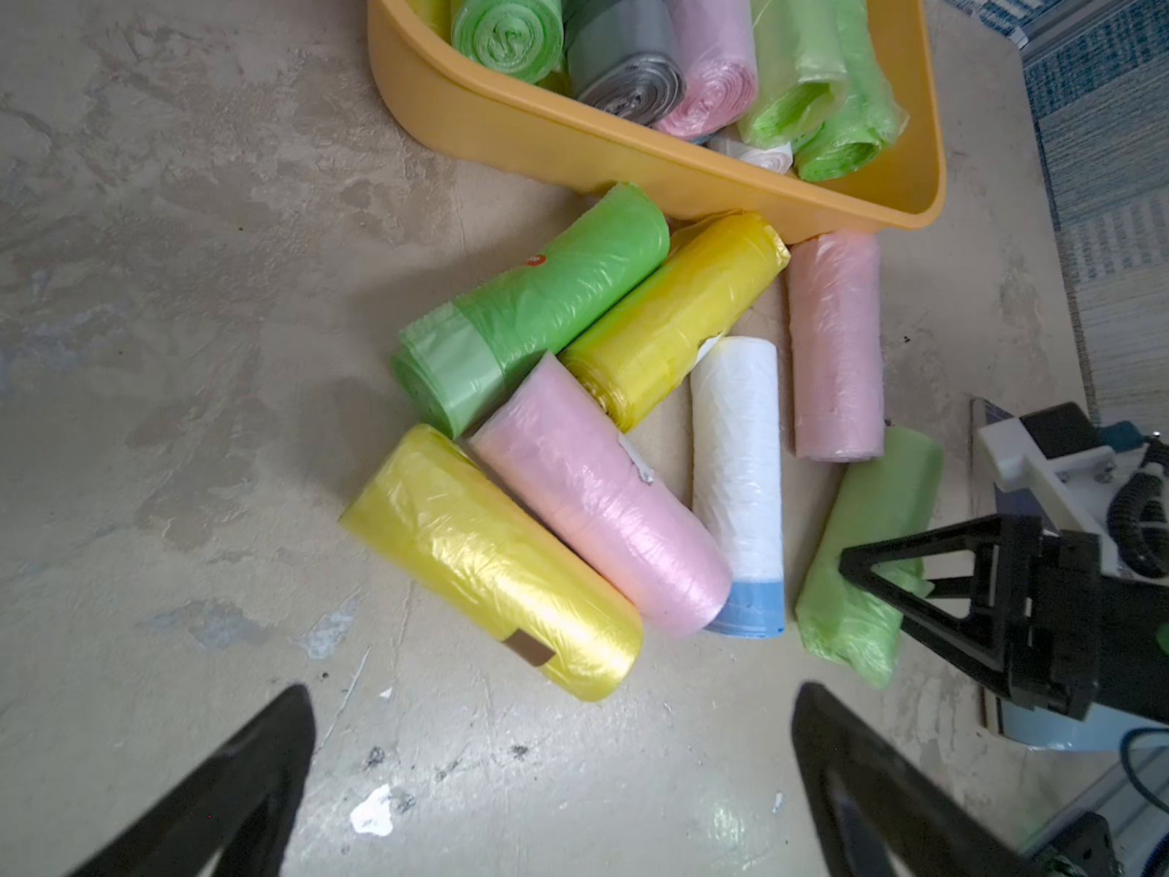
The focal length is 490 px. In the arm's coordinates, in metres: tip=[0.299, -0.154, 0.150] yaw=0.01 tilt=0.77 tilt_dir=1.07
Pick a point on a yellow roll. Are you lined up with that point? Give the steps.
Yellow roll: at (493, 560)
Going straight down, the gripper lands at: (425, 605)
Error right in the picture ≈ 0.016 m
Error up in the picture ≈ 0.020 m
Picture right, in the arm's axes = (cos(yaw), sin(yaw)) = (cos(0.01), sin(0.01)) = (1.000, 0.010)
Picture up, in the arm's axes = (-sin(yaw), cos(yaw)) = (-0.010, 1.000)
Move = error right × picture right + error up × picture up = 0.016 × (1.000, 0.010) + 0.020 × (-0.010, 1.000) = (0.016, 0.020) m
New position = tip + move = (0.299, -0.154) + (0.016, 0.020) = (0.315, -0.134) m
Length of the move = √(0.016² + 0.020²) = 0.026 m
Lined up (within 0.02 m)? 0.026 ≥ 0.02, so no
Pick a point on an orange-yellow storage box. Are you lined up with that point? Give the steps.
Orange-yellow storage box: at (562, 144)
Going straight down, the gripper lands at: (425, 605)
Error right in the picture ≈ 0.038 m
Error up in the picture ≈ 0.182 m
Picture right, in the arm's axes = (cos(yaw), sin(yaw)) = (cos(0.01), sin(0.01)) = (1.000, 0.010)
Picture up, in the arm's axes = (-sin(yaw), cos(yaw)) = (-0.010, 1.000)
Move = error right × picture right + error up × picture up = 0.038 × (1.000, 0.010) + 0.182 × (-0.010, 1.000) = (0.036, 0.182) m
New position = tip + move = (0.299, -0.154) + (0.036, 0.182) = (0.335, 0.028) m
Length of the move = √(0.036² + 0.182²) = 0.186 m
Lined up (within 0.02 m)? 0.186 ≥ 0.02, so no
